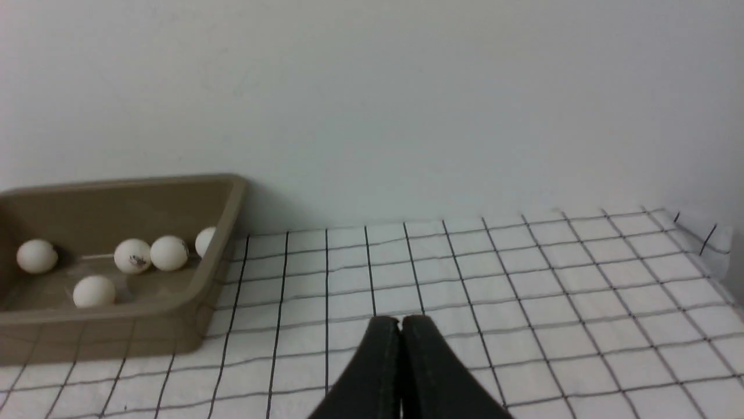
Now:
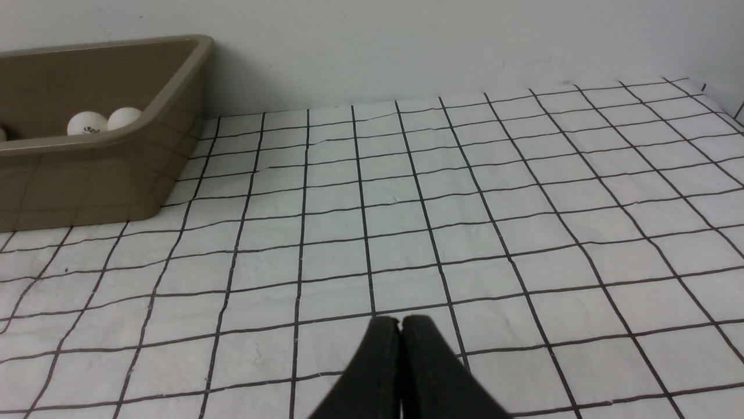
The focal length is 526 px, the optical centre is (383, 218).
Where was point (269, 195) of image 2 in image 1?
[296, 329]
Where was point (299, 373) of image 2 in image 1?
out of view
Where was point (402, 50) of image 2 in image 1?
[411, 184]
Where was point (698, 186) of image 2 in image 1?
[668, 335]
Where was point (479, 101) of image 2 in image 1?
[478, 227]
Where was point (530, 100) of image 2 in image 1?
[523, 229]
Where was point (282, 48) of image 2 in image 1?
[305, 181]
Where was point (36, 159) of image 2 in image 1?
[105, 318]
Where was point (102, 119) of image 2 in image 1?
[145, 247]
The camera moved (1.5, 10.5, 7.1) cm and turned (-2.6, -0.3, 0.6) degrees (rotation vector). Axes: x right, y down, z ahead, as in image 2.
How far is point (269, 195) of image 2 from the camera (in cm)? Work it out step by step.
Same point in image 1: (296, 329)
Lens distortion: small
With the camera's turn undone = (296, 329) rotated by (2.6, 0.3, -0.6) degrees = (301, 305)
Disparity in y = 305 − 195 = 110 px
Pixels from centre = 305 − 218 = 87 px
Depth = (focal length × move down − pixels from centre × move ahead) / disparity = (526 × 10.5 − 87 × 7.1) / 110 = (5523 − 617.7) / 110 = 4905.3 / 110 = 44.6 cm
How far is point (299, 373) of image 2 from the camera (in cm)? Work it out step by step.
Same point in image 1: out of view, so can't triangulate
Depth by eye ≈ 29.3 cm
